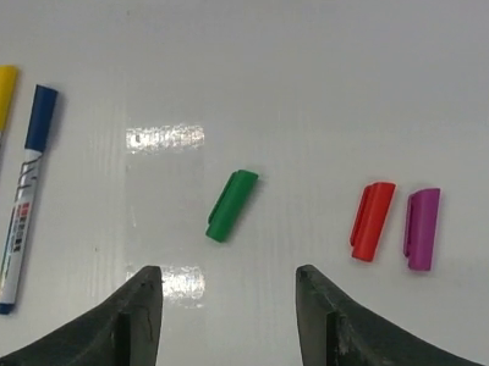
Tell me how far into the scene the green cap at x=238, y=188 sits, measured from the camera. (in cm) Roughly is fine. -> roughly 26 cm
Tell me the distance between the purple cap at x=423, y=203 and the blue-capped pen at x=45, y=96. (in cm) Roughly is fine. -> roughly 22 cm
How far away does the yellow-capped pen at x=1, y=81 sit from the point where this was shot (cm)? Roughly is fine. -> roughly 29 cm
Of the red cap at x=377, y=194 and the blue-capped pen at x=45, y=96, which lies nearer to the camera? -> the red cap
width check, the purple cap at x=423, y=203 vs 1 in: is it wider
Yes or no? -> no
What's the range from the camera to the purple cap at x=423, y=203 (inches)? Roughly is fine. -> roughly 9 in
